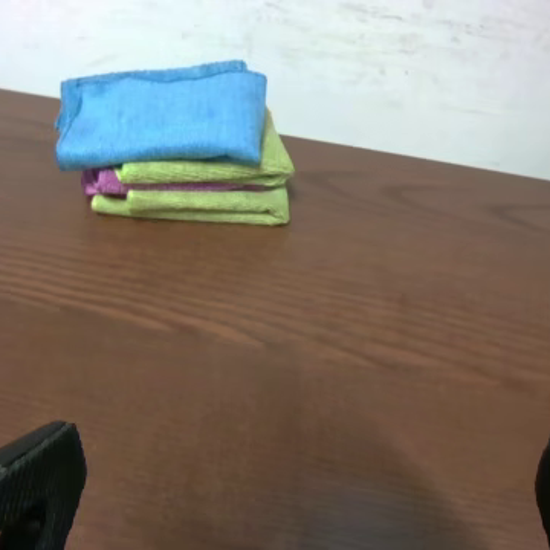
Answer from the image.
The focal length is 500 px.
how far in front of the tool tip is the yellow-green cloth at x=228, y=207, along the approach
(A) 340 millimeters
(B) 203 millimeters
A
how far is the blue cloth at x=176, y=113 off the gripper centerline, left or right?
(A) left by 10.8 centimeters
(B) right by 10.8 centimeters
A
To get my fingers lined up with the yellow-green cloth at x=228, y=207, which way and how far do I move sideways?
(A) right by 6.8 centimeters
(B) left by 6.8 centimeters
B
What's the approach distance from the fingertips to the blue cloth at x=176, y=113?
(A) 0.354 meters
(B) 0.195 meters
A
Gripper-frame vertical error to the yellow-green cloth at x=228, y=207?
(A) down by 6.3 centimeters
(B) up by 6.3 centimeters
A
